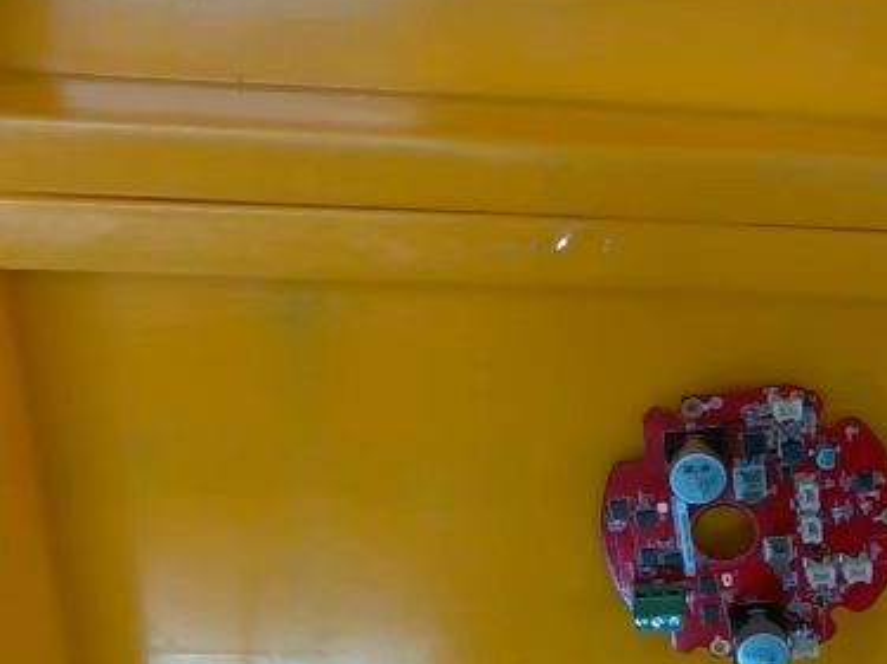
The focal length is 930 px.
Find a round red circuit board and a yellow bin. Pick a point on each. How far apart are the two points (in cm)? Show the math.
Round red circuit board: pixel (755, 525), depth ≈ 28.1 cm
Yellow bin: pixel (355, 142), depth ≈ 18.5 cm
Offset across the image ≈ 13.5 cm
Depth offset = 28.1 − 18.5 = 9.6 cm
Total distance = √(offset across the image² + depth offset²) = √(13.5² + 9.6²) = 16.6 cm
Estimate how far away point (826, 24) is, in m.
0.242
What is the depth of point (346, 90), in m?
0.242
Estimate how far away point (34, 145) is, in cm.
18.2
